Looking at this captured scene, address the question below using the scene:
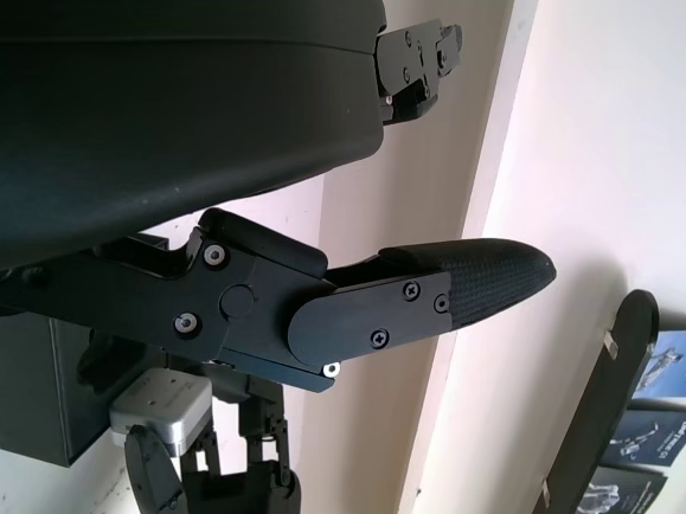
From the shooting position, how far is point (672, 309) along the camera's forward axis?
1.922ft

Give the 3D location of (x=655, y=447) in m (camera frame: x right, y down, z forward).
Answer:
(0.417, 0.254, 0.621)

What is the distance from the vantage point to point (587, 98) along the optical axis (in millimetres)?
510

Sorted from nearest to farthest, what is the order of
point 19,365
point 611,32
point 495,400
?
point 19,365, point 611,32, point 495,400

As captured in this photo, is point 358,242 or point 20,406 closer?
point 20,406

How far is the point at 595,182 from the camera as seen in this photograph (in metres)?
0.542

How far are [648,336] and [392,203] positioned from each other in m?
0.336

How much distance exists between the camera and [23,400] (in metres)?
0.176

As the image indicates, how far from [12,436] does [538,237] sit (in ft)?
1.807

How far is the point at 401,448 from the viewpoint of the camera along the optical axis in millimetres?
716

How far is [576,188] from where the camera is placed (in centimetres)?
54.8

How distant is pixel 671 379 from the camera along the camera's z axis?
58.0 cm

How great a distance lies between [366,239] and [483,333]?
8.05 inches

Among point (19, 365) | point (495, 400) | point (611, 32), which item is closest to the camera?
point (19, 365)

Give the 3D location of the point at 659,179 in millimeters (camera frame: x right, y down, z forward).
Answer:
(364, -89, 531)

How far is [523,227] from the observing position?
0.574m

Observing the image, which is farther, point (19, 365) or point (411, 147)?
point (411, 147)

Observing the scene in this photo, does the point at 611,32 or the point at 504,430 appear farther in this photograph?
the point at 504,430

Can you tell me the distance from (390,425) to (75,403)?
0.595 m

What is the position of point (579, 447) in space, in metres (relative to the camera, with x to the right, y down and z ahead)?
(0.322, 0.259, 0.633)

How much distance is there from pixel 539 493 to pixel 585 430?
180mm

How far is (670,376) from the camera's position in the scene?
1.893 feet

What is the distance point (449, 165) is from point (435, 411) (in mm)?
328
